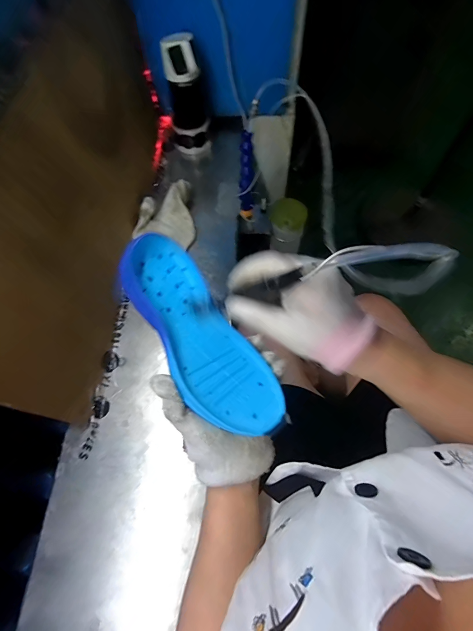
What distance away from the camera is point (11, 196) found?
35.1 cm

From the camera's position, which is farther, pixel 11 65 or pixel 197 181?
pixel 197 181

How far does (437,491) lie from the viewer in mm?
237

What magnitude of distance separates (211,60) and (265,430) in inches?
27.33

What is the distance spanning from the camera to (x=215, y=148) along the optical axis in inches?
31.01

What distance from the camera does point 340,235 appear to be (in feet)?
4.883

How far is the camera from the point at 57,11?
419mm

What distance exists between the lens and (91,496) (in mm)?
460

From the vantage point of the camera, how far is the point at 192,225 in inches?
24.52

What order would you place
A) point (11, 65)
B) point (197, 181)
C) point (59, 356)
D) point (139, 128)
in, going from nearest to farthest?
point (11, 65), point (59, 356), point (139, 128), point (197, 181)

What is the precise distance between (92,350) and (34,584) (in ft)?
0.999

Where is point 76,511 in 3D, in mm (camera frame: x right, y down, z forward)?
(-220, 269, 452)

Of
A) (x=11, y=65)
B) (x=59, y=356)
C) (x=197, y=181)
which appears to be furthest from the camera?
(x=197, y=181)

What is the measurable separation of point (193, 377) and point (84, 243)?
28.1cm

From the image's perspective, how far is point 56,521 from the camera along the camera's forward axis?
44.6 cm

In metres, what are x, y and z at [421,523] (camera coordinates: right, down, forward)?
(0.124, 0.139, 0.220)

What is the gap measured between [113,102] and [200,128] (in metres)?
0.193

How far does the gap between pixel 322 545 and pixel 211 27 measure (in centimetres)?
77.9

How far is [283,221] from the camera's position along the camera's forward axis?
68.3 cm

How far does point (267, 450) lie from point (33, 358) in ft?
0.982

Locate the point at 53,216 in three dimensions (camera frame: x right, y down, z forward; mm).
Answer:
(-229, -124, 414)

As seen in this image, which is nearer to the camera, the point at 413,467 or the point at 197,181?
the point at 413,467

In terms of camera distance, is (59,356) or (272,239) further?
(272,239)
